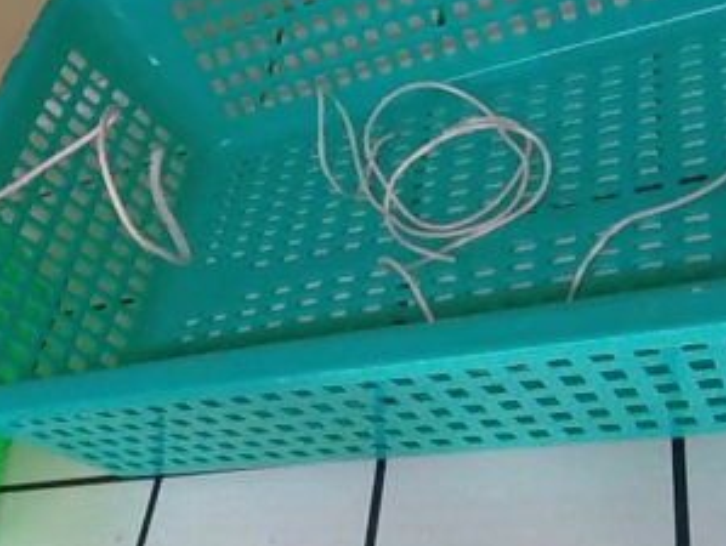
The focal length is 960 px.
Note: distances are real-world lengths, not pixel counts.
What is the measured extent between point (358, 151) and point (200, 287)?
0.313ft

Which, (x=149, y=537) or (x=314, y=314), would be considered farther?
(x=314, y=314)

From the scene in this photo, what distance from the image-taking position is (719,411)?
10.59 inches

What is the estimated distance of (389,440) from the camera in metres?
0.309

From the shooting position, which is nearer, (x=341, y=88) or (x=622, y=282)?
(x=622, y=282)

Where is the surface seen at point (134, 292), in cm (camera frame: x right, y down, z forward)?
(-10.3, 0.9, 42.9)

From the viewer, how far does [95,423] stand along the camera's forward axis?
312 millimetres

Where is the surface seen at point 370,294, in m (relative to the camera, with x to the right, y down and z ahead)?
(0.003, 0.009, 0.390)

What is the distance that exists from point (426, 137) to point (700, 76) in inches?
4.46

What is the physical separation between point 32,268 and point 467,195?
0.593 feet

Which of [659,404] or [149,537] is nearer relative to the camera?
[659,404]

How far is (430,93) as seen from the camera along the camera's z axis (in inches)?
17.73

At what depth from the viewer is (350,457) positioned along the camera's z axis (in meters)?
0.330

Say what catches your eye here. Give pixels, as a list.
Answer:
- teal basket (479, 370)

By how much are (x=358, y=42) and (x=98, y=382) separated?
0.787 ft

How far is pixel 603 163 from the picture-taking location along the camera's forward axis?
1.242ft

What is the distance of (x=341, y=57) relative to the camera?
0.456 metres

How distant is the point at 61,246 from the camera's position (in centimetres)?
40.7
